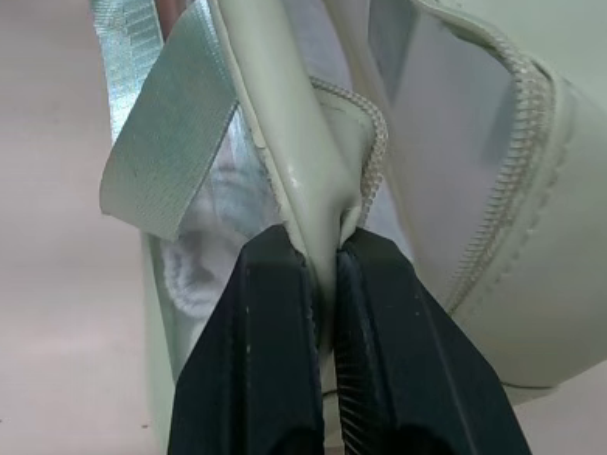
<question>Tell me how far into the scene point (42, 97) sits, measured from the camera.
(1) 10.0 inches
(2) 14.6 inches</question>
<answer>1</answer>
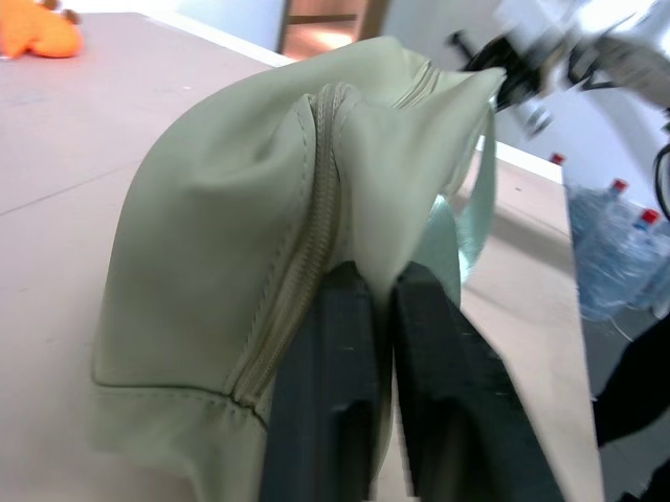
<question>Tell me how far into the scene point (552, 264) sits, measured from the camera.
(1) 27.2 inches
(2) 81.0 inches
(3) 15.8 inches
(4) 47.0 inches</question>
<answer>3</answer>
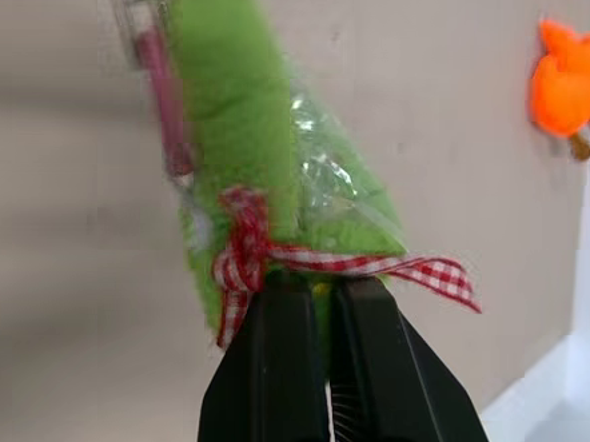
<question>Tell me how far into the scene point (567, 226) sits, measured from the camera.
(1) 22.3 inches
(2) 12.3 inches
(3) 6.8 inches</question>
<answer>1</answer>
